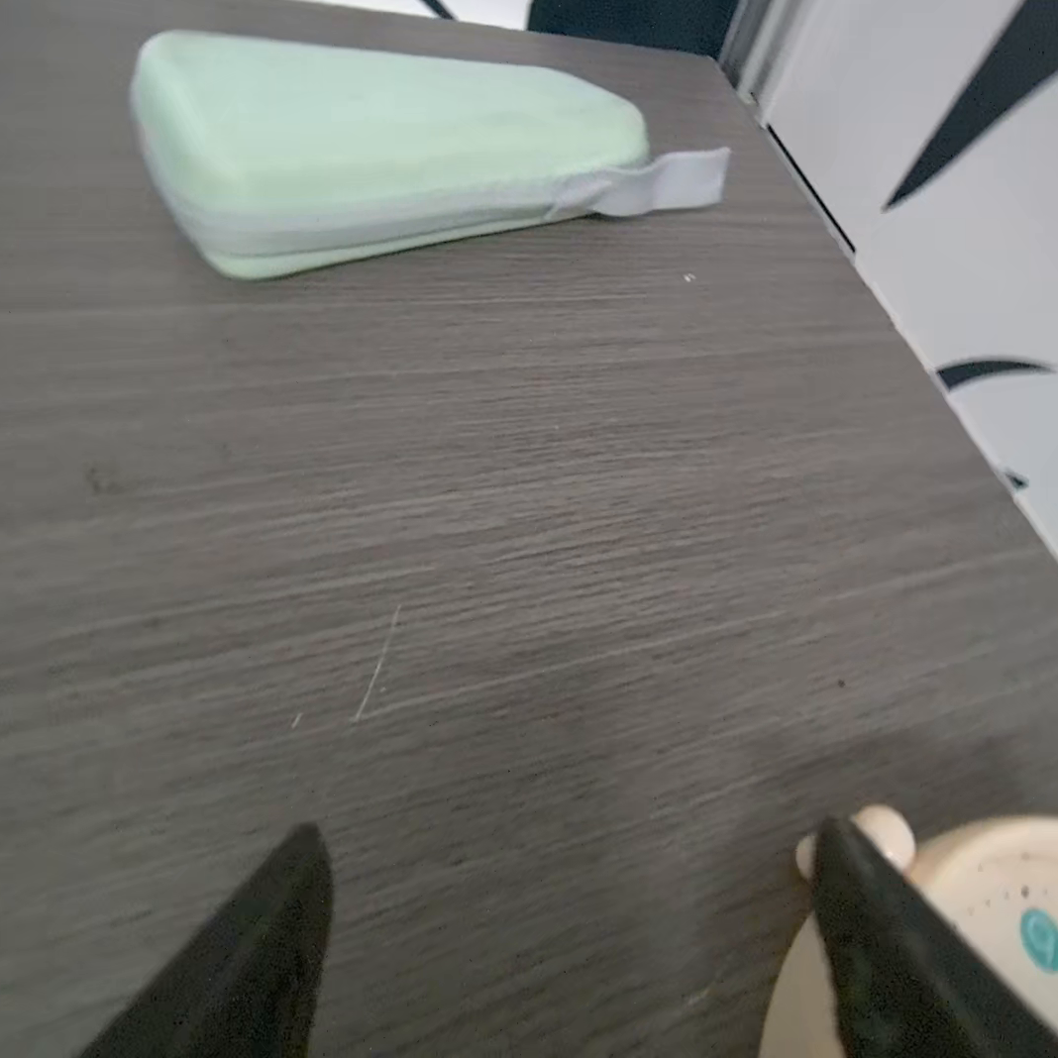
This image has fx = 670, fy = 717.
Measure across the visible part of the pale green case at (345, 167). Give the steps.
Physical span ~ 20.9 cm
Edges: (143, 147), (706, 205)
Span in pixels = sqrt((706 - 143)**2 + (205 - 147)**2) = 566 px
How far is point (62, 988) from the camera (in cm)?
11.8
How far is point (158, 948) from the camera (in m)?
0.123
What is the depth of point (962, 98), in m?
0.330
